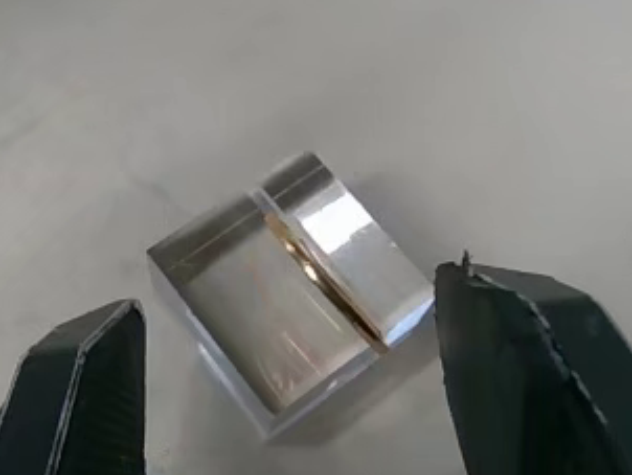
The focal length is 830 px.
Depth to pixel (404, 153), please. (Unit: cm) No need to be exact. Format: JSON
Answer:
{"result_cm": 14}
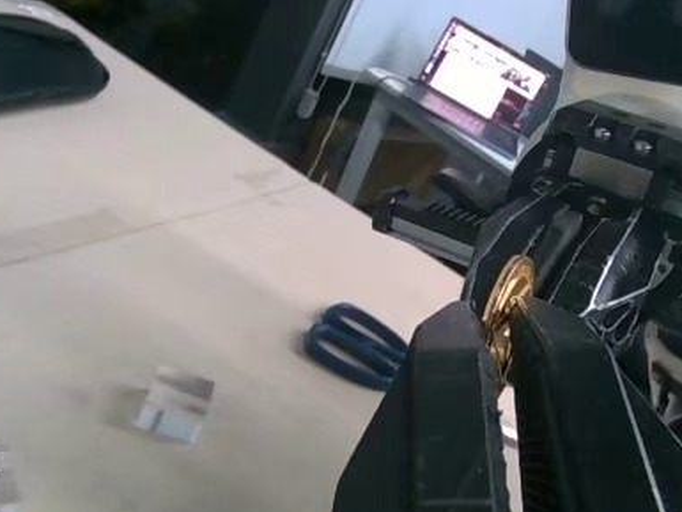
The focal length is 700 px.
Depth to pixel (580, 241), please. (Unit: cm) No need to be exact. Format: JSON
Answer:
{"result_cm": 16}
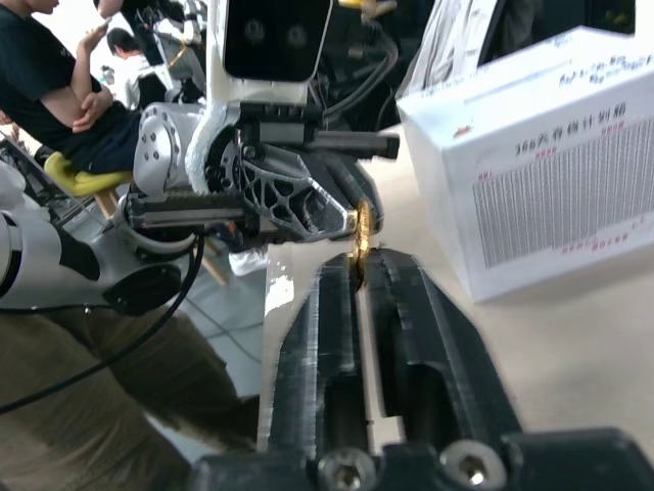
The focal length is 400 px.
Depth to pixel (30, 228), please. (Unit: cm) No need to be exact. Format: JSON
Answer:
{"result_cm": 28}
